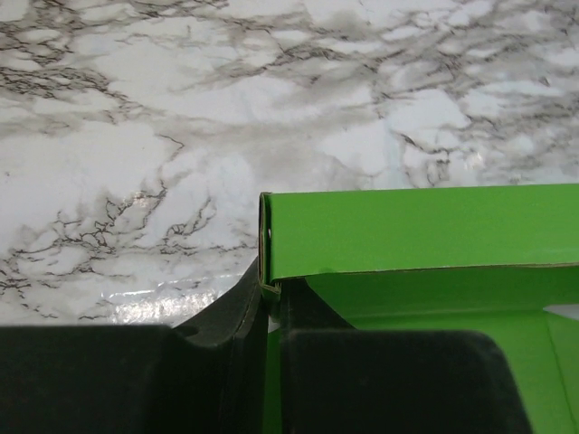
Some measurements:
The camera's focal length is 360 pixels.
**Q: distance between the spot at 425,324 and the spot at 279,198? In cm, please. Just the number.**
10.5

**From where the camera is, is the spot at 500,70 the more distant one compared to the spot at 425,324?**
yes

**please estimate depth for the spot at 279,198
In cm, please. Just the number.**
9.0

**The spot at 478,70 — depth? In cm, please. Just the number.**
20.4

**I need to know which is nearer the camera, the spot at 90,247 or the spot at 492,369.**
spot at 492,369

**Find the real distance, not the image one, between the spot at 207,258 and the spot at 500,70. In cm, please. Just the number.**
19.6

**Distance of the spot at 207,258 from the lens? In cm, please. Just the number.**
16.9

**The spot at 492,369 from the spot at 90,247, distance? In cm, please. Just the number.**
18.1

